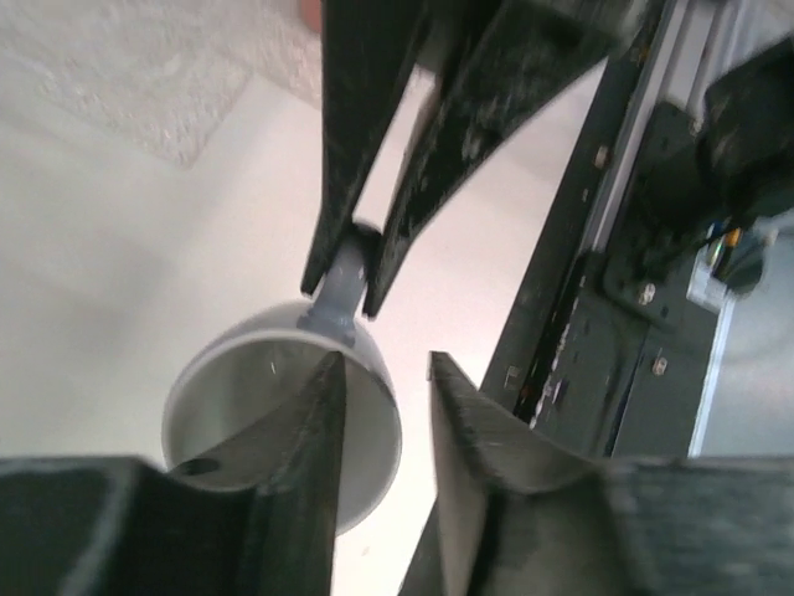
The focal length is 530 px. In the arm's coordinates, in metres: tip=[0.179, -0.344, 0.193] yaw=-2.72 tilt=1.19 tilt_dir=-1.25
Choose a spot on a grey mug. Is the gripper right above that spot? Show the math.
Grey mug: pixel (253, 365)
Going straight down, the gripper lands at: (384, 365)
Error right in the picture ≈ -0.037 m
Error up in the picture ≈ 0.003 m
Picture right, in the arm's axes = (cos(yaw), sin(yaw)) = (cos(-2.72), sin(-2.72)) = (-0.912, -0.409)
Picture up, in the arm's axes = (-sin(yaw), cos(yaw)) = (0.409, -0.912)
Move = error right · picture right + error up · picture up = -0.037 · (-0.912, -0.409) + 0.003 · (0.409, -0.912) = (0.035, 0.012) m
New position = tip + move = (0.179, -0.344) + (0.035, 0.012) = (0.214, -0.332) m
Length of the move = √(0.035² + 0.012²) = 0.037 m
Lined up (within 0.02 m)? 0.037 ≥ 0.02, so no
